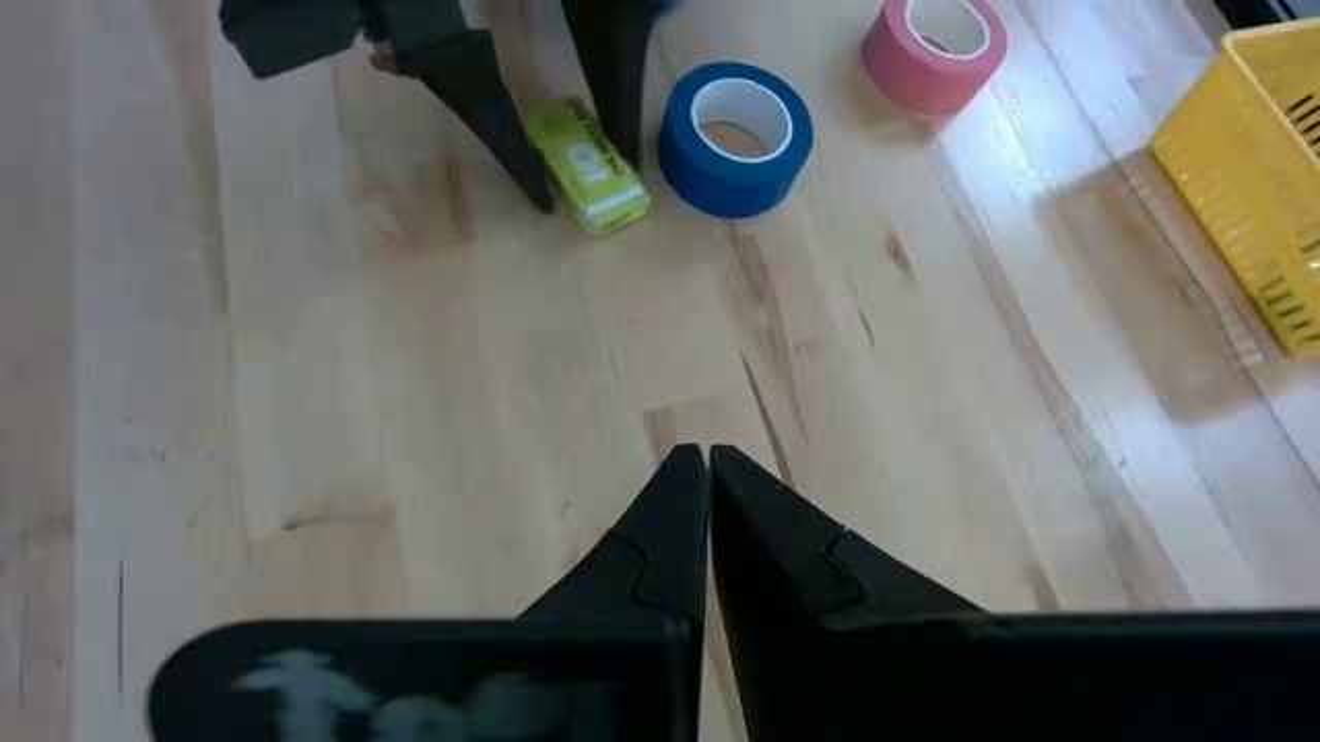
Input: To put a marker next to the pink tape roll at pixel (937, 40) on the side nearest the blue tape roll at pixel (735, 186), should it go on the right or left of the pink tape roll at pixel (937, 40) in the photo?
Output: left
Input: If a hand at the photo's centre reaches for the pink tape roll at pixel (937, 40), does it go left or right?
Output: right
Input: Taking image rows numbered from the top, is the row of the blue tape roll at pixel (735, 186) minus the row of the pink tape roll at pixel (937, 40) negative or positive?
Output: positive
